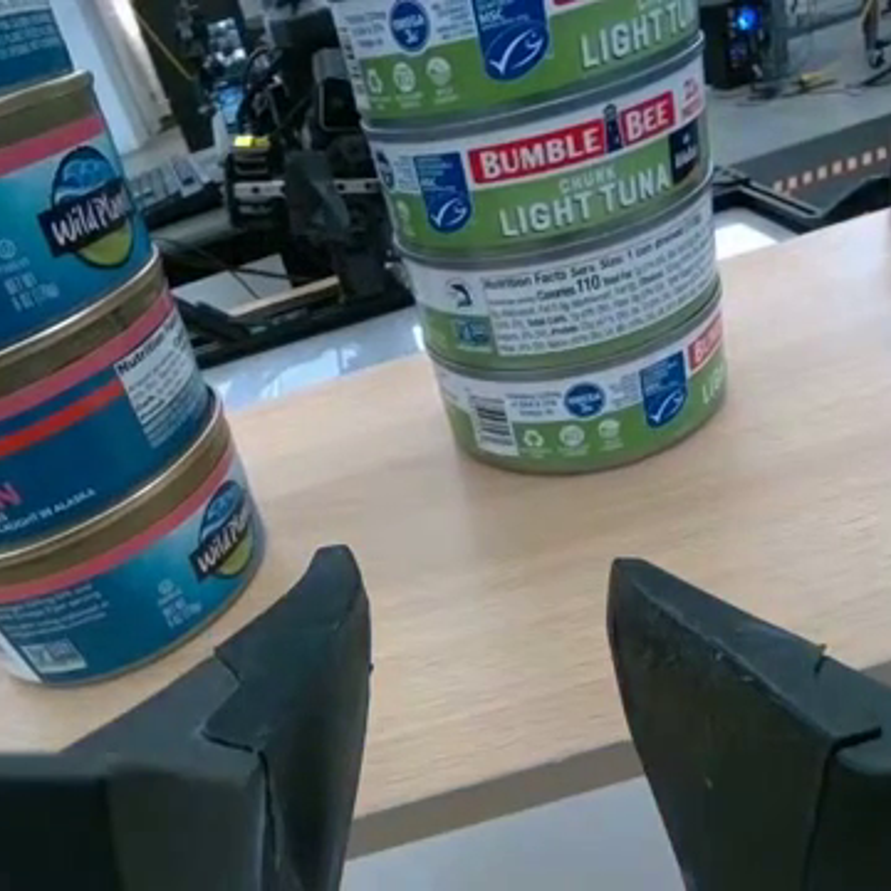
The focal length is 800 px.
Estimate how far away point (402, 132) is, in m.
0.181
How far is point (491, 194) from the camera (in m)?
0.179
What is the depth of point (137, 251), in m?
0.179
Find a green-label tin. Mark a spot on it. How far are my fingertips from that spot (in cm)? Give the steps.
Where the fingertips would meet: pixel (493, 586), depth ≈ 10.9 cm
Green-label tin: pixel (572, 419), depth ≈ 20.8 cm
Forward = object depth − fingertip depth = 20.8 − 10.9 = 9.9 cm
Right of the fingertips ≈ 3.0 cm
Down from the fingertips ≈ -2.7 cm
Total distance = √(forward² + right² + down²) = √(9.9² + 3.0² + (-2.7)²) = 10.7 cm
